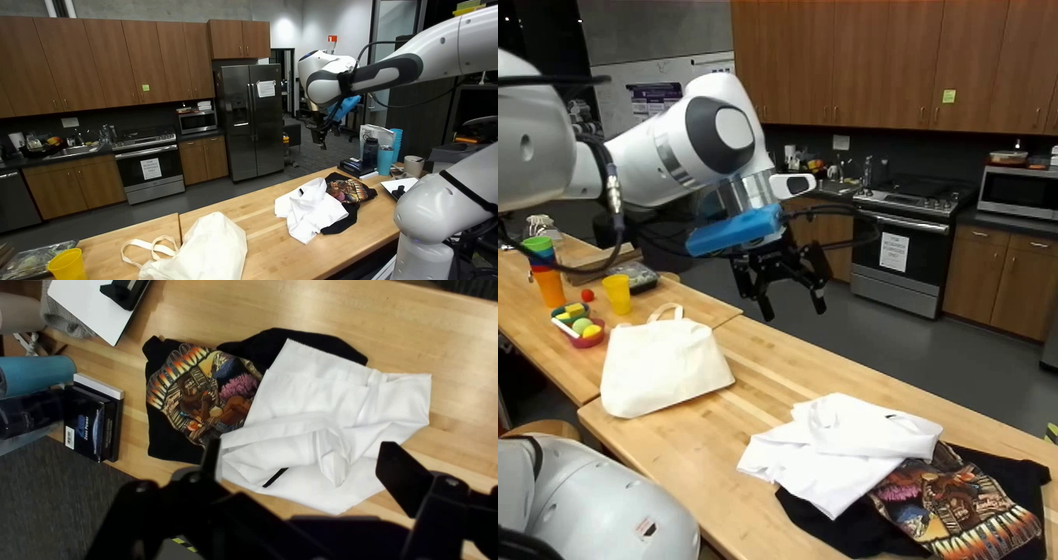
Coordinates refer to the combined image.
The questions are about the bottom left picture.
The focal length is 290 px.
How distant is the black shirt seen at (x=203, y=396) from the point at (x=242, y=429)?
That's roughly 106 mm.
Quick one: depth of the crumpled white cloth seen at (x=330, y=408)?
Its depth is about 510 mm.
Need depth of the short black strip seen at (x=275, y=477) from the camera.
Depth: 613 mm.
